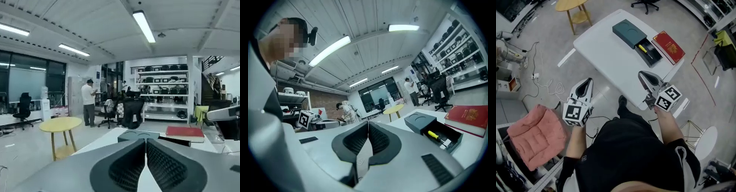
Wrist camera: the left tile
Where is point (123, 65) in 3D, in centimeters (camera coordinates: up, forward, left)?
(195.2, 589.8, -19.4)

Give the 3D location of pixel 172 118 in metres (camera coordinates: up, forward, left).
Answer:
(-0.833, 2.885, -1.778)

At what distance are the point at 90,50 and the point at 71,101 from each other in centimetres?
239.0

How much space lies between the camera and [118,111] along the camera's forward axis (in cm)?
274.3

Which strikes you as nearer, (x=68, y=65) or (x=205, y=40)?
(x=205, y=40)

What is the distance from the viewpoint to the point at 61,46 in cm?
266.2

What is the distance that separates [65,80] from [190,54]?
5.61 m

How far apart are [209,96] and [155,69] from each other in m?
3.87

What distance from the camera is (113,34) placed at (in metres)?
2.63

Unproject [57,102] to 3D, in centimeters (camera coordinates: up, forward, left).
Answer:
(-30.9, 437.2, 301.0)

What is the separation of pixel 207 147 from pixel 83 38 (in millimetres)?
3836

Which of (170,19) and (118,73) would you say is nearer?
(170,19)

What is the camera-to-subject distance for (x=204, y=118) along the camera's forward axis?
5.505 ft

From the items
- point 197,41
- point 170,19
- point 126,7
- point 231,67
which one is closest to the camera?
point 126,7

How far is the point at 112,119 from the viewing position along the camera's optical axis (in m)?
3.56

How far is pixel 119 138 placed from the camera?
58.4cm

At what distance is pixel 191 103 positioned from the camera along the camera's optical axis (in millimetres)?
2706

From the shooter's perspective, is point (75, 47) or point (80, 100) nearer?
point (75, 47)

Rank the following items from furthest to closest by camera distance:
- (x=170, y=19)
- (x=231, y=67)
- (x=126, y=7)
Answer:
1. (x=231, y=67)
2. (x=170, y=19)
3. (x=126, y=7)

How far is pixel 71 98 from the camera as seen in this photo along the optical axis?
4.37 m

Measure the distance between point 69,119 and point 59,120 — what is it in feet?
0.52

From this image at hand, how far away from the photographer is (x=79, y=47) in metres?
3.61

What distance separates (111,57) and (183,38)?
124.14 inches
